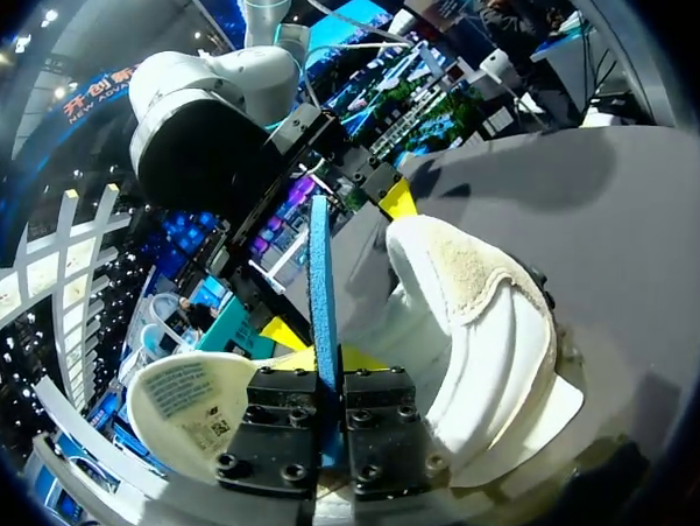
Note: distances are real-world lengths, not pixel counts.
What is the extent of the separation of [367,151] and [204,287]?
6.84 meters

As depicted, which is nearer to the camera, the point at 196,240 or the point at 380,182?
the point at 380,182

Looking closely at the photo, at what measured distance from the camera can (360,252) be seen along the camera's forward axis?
52.0 cm

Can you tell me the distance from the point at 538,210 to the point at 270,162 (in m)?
0.23

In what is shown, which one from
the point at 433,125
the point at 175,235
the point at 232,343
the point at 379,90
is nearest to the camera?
the point at 232,343

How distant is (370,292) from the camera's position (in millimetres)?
352

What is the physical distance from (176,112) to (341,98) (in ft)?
7.36

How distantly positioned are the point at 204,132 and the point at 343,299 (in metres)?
0.35

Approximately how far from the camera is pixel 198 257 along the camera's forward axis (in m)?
5.81

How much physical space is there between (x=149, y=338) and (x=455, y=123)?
6.65 m

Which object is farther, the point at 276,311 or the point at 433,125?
the point at 433,125

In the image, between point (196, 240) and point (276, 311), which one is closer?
point (276, 311)

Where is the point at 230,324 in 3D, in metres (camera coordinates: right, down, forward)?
(-0.246, 0.129, 0.455)

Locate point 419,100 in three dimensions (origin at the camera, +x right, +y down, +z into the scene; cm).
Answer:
(71.2, -160.6, 200.8)

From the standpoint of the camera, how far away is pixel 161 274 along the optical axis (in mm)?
5444

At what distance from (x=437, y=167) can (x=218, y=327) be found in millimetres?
566

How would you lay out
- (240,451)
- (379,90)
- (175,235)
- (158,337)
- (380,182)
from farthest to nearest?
(175,235)
(158,337)
(379,90)
(380,182)
(240,451)

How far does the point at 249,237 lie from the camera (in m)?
0.16

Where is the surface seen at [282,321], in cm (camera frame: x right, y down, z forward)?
(-4.0, 3.5, 14.1)

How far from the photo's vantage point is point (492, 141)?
0.34 metres

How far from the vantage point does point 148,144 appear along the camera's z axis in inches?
2.92

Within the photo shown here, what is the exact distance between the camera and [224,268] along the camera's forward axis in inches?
6.14

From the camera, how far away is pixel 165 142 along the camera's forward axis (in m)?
0.08
